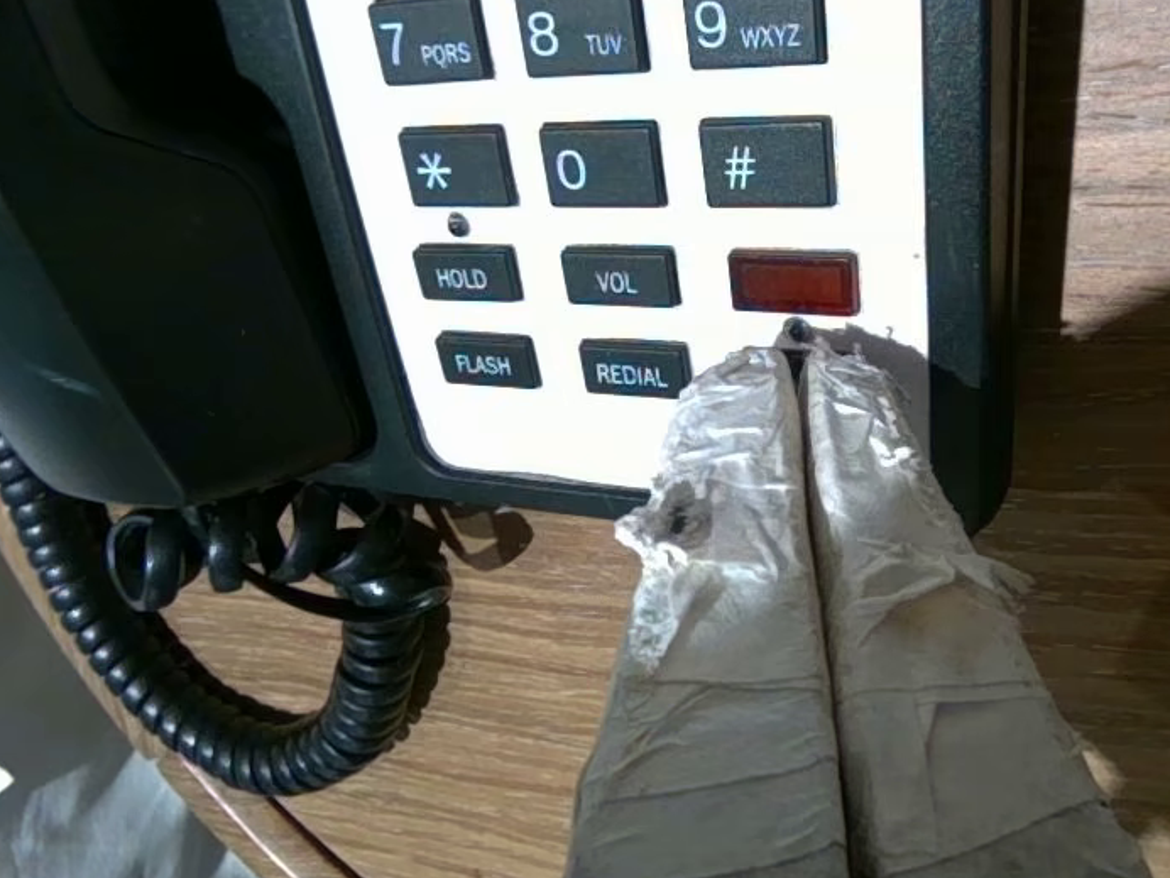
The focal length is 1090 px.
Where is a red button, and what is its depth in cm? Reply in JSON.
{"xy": [792, 281], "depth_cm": 11.9}
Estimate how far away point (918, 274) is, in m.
0.113
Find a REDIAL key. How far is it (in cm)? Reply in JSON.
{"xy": [633, 376], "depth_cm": 13.4}
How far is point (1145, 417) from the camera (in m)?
0.144
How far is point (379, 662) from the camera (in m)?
0.202
